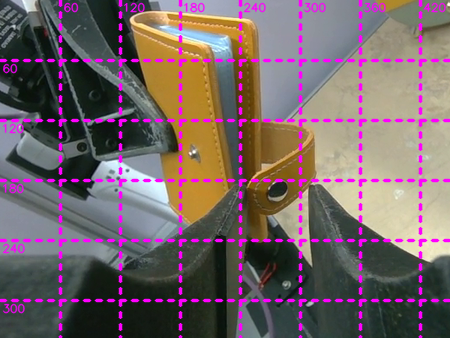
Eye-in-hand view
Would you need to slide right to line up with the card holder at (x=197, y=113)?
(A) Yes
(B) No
B
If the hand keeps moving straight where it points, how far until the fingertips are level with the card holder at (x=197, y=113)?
22 millimetres
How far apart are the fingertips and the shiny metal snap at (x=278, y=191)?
2 millimetres
